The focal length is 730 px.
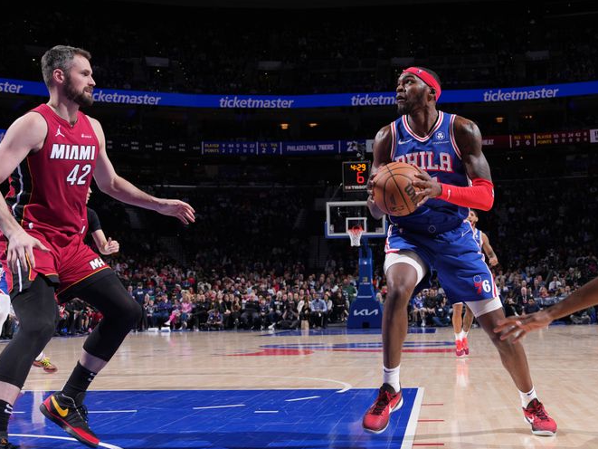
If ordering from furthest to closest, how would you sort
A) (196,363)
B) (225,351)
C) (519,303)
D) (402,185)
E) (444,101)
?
(444,101) → (519,303) → (225,351) → (196,363) → (402,185)

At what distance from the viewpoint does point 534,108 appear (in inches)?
1556

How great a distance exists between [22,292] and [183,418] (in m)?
2.00

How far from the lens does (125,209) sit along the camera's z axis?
3628 cm

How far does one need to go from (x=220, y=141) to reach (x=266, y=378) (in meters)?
28.7

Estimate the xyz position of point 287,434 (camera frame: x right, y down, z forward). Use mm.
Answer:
(-78, 1384, 4802)

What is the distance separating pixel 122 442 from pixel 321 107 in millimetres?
33157

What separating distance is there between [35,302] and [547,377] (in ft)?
19.8

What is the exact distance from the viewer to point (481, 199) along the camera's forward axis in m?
4.64

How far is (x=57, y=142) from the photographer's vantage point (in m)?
4.24

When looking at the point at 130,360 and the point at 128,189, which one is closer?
the point at 128,189

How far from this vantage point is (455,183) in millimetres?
4958

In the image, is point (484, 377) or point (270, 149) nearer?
point (484, 377)

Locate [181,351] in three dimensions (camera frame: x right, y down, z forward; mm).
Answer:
(-2194, 2371, 13557)

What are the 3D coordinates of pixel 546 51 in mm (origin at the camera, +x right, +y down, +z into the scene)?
(13146, -9187, 38588)

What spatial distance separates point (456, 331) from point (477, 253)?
244 inches

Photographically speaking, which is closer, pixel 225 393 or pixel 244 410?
pixel 244 410

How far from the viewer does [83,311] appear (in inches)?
838

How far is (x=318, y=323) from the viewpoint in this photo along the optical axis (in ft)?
76.8

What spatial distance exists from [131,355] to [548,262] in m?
21.6

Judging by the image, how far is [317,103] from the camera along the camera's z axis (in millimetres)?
36387

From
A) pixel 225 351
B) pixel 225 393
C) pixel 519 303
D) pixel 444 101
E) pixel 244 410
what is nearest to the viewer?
pixel 244 410

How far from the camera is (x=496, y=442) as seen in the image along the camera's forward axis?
14.5 feet
